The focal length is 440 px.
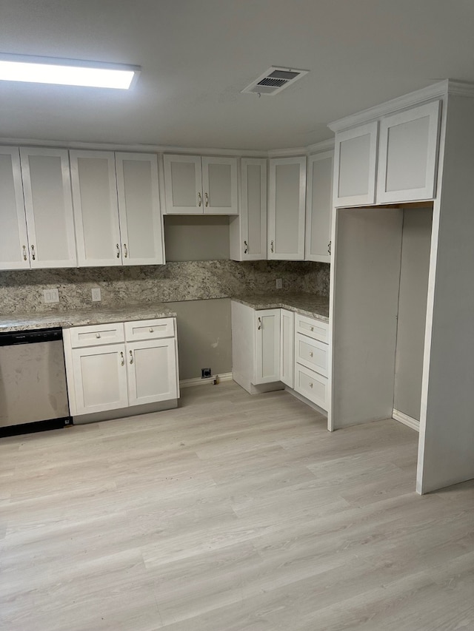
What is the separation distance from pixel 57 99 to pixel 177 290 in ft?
7.37

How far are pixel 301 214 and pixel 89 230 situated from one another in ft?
6.29

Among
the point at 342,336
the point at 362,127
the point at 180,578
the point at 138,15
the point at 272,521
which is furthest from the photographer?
the point at 342,336

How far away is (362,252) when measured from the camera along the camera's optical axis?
336 cm

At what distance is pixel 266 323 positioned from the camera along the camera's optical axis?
163 inches

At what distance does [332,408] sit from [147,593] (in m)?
1.97

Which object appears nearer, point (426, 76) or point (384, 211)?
point (426, 76)

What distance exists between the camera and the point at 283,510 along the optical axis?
253cm

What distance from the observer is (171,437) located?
11.3 ft

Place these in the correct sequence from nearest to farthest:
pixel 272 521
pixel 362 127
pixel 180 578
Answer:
1. pixel 180 578
2. pixel 272 521
3. pixel 362 127

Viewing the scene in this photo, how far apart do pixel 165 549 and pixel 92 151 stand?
305 centimetres

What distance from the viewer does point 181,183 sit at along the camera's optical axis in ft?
13.0

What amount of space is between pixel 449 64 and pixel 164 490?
2783 mm

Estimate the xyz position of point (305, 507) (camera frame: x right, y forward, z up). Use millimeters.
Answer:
(401, 2557, -1122)

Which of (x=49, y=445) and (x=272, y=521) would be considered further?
(x=49, y=445)

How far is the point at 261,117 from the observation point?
2.89 meters

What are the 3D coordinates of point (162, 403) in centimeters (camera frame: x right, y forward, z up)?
(-68, 397, -80)

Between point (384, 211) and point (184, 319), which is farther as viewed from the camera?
point (184, 319)

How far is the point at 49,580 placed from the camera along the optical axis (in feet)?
6.75

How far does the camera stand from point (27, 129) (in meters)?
3.13

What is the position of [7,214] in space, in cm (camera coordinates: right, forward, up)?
(-184, 350, 81)

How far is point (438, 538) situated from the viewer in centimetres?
228

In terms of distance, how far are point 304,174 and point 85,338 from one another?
7.93 feet
